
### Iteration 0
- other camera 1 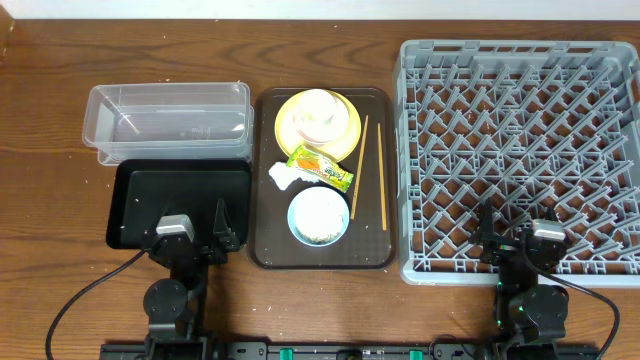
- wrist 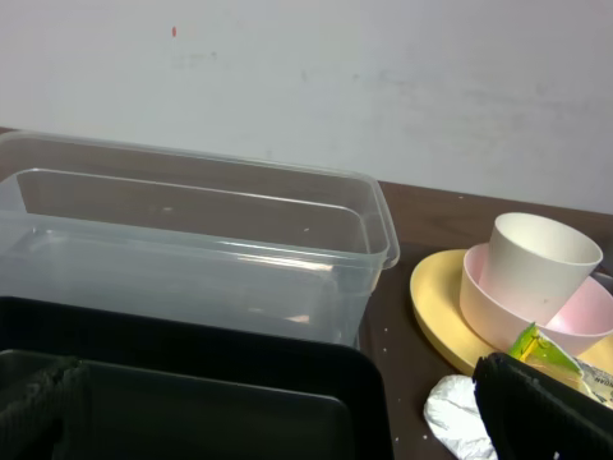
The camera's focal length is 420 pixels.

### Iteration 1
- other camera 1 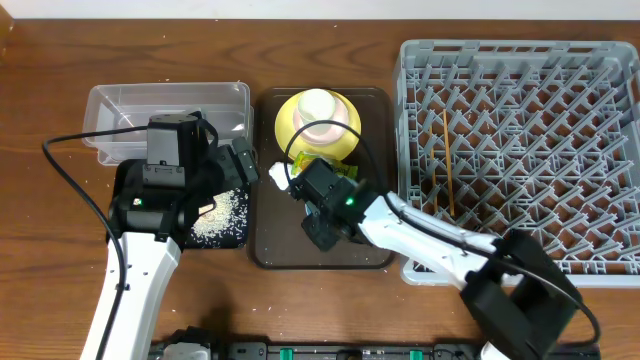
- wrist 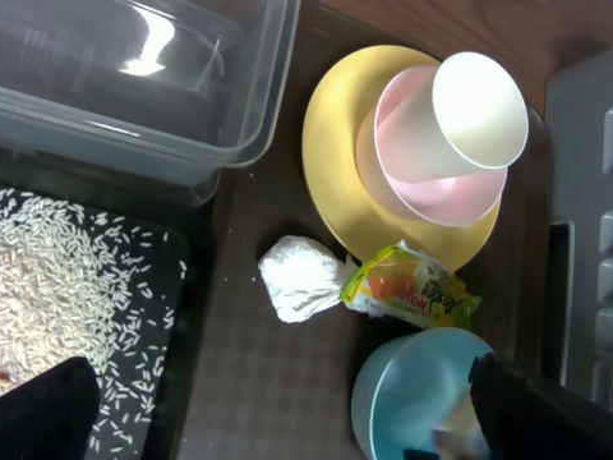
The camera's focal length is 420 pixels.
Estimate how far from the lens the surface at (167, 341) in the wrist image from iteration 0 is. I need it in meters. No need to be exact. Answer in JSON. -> {"result_m": 0.27}
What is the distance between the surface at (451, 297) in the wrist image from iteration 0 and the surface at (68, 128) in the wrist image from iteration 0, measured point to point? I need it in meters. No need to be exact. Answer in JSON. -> {"result_m": 0.58}
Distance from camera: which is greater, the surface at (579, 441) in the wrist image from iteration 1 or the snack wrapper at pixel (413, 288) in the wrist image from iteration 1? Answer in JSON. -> {"result": "snack wrapper at pixel (413, 288) in the wrist image from iteration 1"}
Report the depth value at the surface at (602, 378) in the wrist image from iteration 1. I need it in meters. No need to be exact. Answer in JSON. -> {"result_m": 0.32}
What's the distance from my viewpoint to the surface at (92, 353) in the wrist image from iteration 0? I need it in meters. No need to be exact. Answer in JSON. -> {"result_m": 0.27}
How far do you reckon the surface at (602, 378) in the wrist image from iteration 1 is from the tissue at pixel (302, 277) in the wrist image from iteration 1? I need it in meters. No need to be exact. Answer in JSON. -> {"result_m": 0.24}
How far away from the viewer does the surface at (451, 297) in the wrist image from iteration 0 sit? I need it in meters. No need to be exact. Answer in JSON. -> {"result_m": 0.39}
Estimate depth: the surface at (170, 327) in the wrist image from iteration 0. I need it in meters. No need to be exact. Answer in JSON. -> {"result_m": 0.26}
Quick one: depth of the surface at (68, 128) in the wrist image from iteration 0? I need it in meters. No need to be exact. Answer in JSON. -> {"result_m": 0.61}
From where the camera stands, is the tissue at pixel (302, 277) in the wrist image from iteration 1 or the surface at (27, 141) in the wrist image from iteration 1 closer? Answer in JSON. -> {"result": "surface at (27, 141) in the wrist image from iteration 1"}
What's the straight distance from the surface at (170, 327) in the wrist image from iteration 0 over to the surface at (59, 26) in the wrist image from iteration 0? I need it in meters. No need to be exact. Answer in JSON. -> {"result_m": 0.49}
